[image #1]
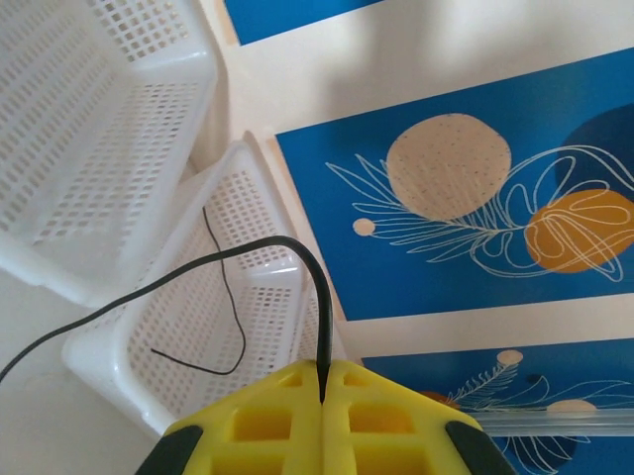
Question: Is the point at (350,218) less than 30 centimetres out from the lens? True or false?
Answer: false

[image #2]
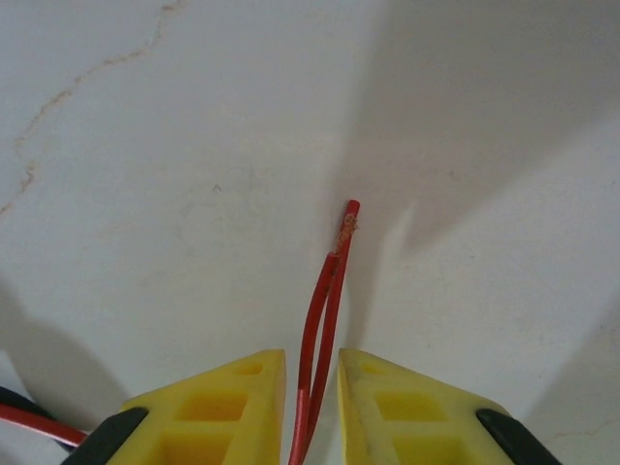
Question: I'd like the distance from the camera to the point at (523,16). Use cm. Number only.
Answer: 10.4

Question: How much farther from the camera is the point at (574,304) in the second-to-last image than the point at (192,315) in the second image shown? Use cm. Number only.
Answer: 59.0

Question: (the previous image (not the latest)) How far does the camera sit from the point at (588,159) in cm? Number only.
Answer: 52.4

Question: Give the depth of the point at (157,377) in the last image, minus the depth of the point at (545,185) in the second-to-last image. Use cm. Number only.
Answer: -45.7

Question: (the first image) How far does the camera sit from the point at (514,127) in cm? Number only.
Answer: 51.1

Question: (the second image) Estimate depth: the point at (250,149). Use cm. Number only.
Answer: 9.6

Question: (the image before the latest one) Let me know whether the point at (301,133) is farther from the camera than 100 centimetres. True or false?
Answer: false

